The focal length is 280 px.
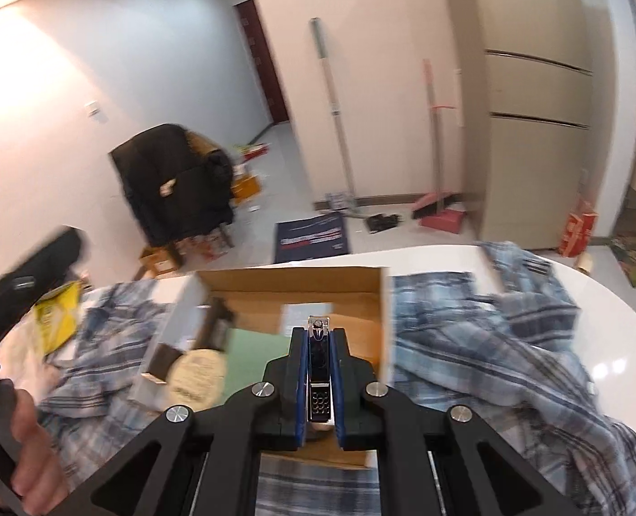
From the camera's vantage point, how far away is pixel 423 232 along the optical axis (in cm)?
143.4

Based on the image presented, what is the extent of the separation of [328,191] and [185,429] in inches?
68.23

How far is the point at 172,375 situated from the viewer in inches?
8.38

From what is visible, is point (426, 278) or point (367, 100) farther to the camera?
point (367, 100)

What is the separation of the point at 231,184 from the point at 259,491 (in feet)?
4.658

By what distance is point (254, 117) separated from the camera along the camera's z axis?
138.12 inches

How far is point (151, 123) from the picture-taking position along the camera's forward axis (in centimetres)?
178.5

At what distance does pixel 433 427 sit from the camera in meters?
0.061

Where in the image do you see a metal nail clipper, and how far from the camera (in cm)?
[318, 365], 10.7 cm

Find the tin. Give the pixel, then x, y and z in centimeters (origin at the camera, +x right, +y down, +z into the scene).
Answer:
(198,376), at (-10.4, 10.3, 20.9)

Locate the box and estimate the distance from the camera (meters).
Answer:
(293,284), 0.303 meters

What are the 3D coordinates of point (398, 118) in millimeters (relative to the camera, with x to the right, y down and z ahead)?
(429, -741, 1296)

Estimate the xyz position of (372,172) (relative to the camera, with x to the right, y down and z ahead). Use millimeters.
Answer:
(320, -501, 1552)

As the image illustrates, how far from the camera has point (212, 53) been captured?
7.981 ft

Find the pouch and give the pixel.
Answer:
(259, 360)

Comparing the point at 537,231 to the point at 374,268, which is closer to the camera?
the point at 374,268

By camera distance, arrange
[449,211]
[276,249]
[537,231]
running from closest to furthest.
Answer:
[537,231], [449,211], [276,249]

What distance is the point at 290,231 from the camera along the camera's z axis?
169.4 cm

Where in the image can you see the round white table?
[608, 306]

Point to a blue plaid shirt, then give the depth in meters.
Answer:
(496, 347), 0.188 meters

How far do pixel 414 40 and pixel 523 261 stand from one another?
4.315ft

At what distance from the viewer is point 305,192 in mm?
2051

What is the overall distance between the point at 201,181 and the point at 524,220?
158.7 cm
